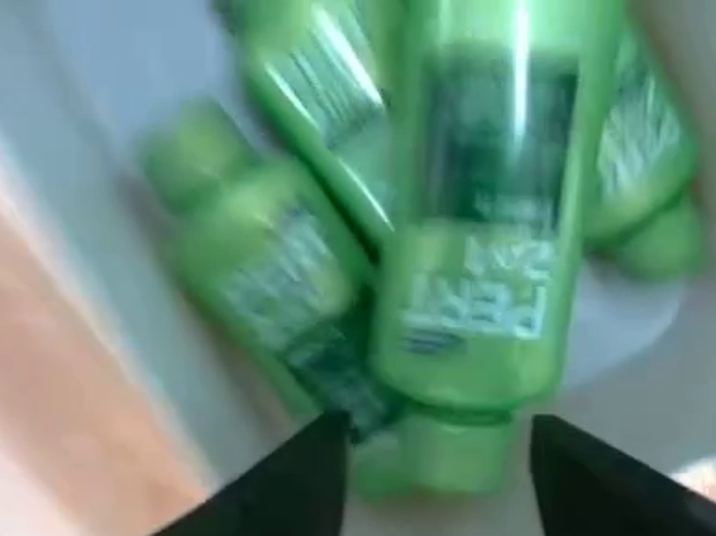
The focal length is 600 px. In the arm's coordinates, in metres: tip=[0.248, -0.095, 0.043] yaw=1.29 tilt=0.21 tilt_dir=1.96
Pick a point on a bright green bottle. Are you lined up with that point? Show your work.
Bright green bottle: pixel (311, 65)
Where the gripper would land: (435, 425)
Error right in the picture ~ -0.021 m
Error up in the picture ~ 0.067 m
Picture right, in the arm's axes = (cos(yaw), sin(yaw)) = (cos(1.29), sin(1.29)) = (0.277, 0.961)
Picture up, in the arm's axes = (-sin(yaw), cos(yaw)) = (-0.961, 0.277)
Move = error right * picture right + error up * picture up = -0.021 * (0.277, 0.961) + 0.067 * (-0.961, 0.277) = (-0.070, -0.002) m
Goal = tip + move = (0.248, -0.095) + (-0.070, -0.002) = (0.178, -0.097) m
Length of the move = sqrt((-0.070)**2 + (-0.002)**2) = 0.070 m
Lined up (within 0.02 m)? 0.070 >= 0.02, so no
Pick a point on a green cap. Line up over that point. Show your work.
Green cap: pixel (195, 154)
Where the gripper would land: (435, 425)
Error right in the picture ~ -0.044 m
Error up in the picture ~ 0.051 m
Picture right, in the arm's axes = (cos(yaw), sin(yaw)) = (cos(1.29), sin(1.29)) = (0.277, 0.961)
Picture up, in the arm's axes = (-sin(yaw), cos(yaw)) = (-0.961, 0.277)
Move = error right * picture right + error up * picture up = -0.044 * (0.277, 0.961) + 0.051 * (-0.961, 0.277) = (-0.061, -0.028) m
Goal = tip + move = (0.248, -0.095) + (-0.061, -0.028) = (0.187, -0.123) m
Length of the move = sqrt((-0.061)**2 + (-0.028)**2) = 0.067 m
Lined up already (within 0.02 m)? 0.067 >= 0.02, so no
